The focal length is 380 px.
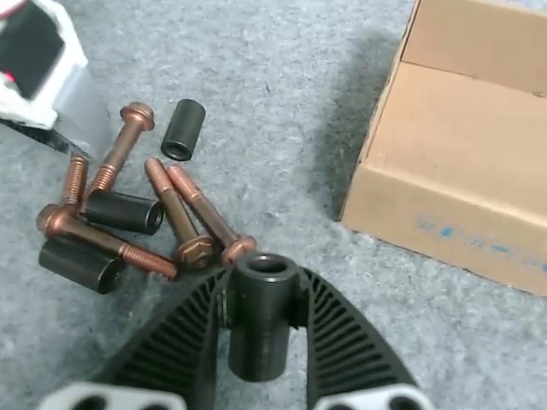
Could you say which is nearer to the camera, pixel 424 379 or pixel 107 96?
pixel 424 379

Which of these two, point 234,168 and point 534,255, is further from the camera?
point 234,168

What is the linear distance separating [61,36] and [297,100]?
0.439 feet

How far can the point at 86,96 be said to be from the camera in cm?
17.3

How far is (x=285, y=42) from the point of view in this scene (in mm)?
280

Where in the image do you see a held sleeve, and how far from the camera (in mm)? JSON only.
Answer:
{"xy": [257, 342], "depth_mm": 118}

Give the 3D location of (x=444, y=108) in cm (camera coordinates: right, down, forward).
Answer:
(10.1, -6.1, 24.3)

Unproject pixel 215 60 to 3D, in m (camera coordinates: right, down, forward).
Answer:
(-0.047, -0.101, 0.267)

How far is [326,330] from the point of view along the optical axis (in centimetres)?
9.6

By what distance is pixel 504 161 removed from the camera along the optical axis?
22.1 cm

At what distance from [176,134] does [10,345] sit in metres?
0.123

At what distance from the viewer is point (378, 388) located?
78 millimetres

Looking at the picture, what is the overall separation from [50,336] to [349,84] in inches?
8.58

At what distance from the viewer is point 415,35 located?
0.247m

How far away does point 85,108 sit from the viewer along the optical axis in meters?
0.174

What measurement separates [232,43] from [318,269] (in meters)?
0.183

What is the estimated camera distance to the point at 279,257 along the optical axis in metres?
0.128

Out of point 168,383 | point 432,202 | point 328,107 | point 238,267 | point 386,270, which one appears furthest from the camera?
point 328,107
